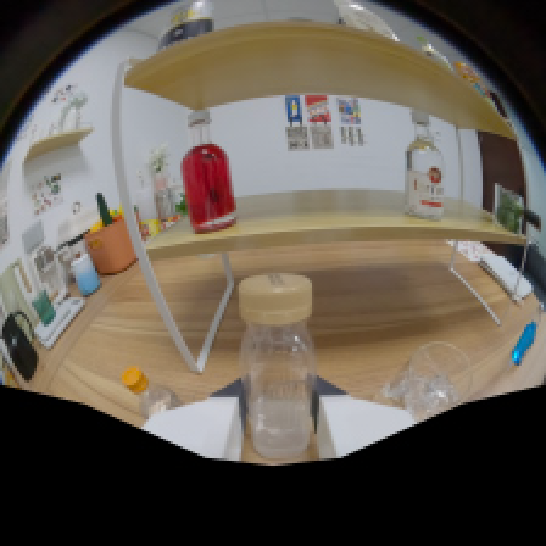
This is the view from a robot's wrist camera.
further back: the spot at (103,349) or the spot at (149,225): the spot at (149,225)
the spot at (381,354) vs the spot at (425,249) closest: the spot at (381,354)
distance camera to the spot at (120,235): 50cm
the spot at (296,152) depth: 165cm
